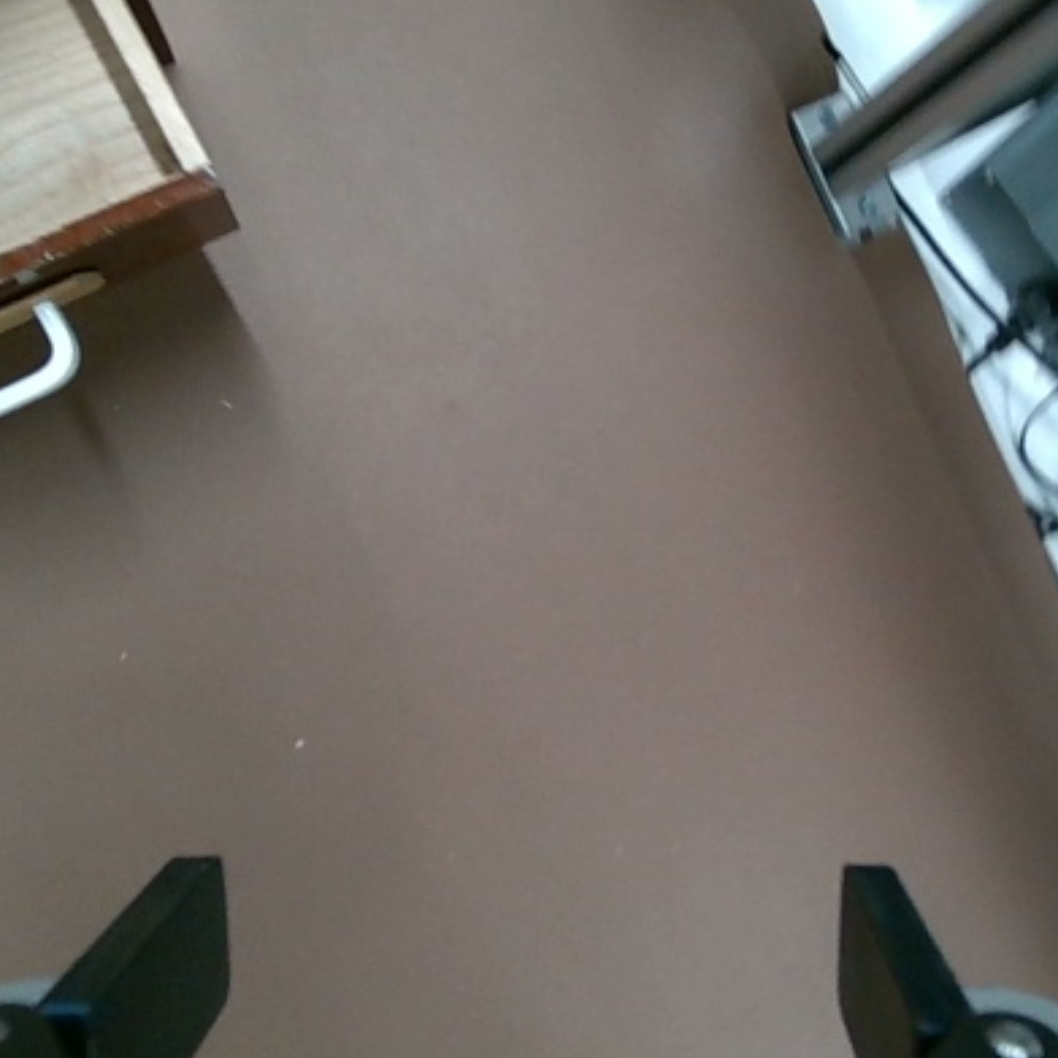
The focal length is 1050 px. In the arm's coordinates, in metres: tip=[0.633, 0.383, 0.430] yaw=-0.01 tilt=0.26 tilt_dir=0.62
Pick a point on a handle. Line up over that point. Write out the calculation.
Handle: at (50, 377)
Going straight down, the gripper lands at: (423, 648)
Error right in the image ≈ -0.155 m
Error up in the image ≈ 0.127 m
Image right, in the arm's axes = (cos(yaw), sin(yaw)) = (cos(-0.01), sin(-0.01)) = (1.000, -0.010)
Image up, in the arm's axes = (-sin(yaw), cos(yaw)) = (0.010, 1.000)
Move = error right * image right + error up * image up = -0.155 * (1.000, -0.010) + 0.127 * (0.010, 1.000) = (-0.154, 0.129) m
Target = tip + move = (0.633, 0.383) + (-0.154, 0.129) = (0.479, 0.512) m
Distance to move = sqrt((-0.154)^2 + 0.129^2) = 0.201 m
Already lined up (within 0.02 m)? 0.201 >= 0.02, so no
